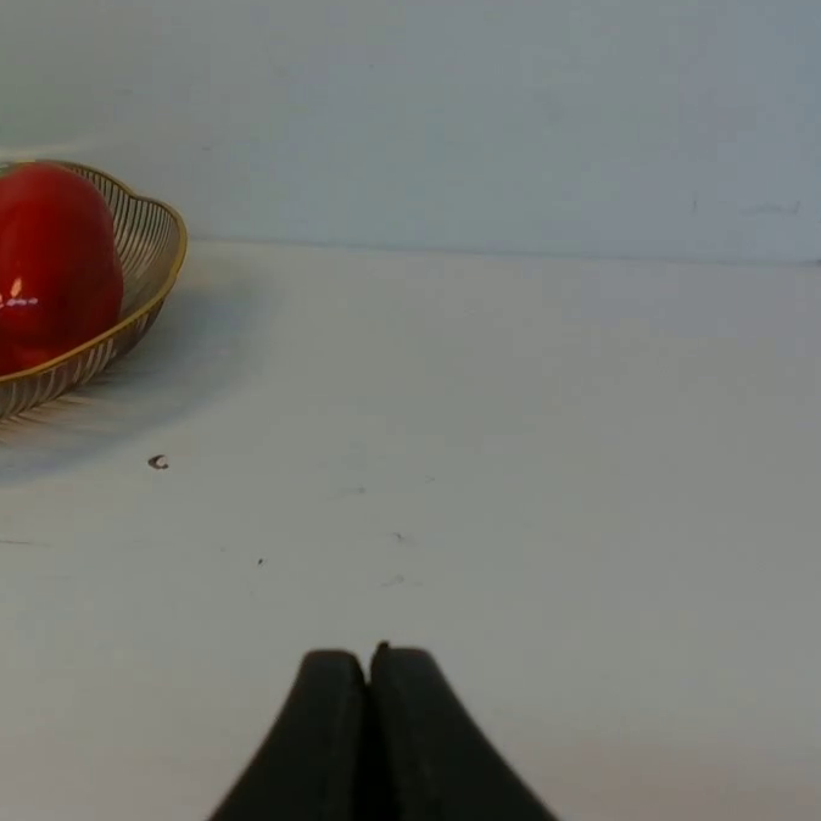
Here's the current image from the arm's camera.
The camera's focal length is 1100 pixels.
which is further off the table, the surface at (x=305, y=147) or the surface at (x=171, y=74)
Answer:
surface at (x=171, y=74)
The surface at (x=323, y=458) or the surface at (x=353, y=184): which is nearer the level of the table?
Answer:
surface at (x=323, y=458)
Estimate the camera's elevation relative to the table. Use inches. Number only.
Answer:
9.1
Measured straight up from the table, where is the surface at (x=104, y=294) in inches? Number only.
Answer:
1.4
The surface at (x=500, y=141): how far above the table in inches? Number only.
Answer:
2.1
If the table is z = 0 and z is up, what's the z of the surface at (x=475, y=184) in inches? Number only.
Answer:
1.3
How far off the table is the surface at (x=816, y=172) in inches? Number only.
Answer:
1.7
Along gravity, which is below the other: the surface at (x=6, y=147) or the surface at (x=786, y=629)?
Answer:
surface at (x=786, y=629)
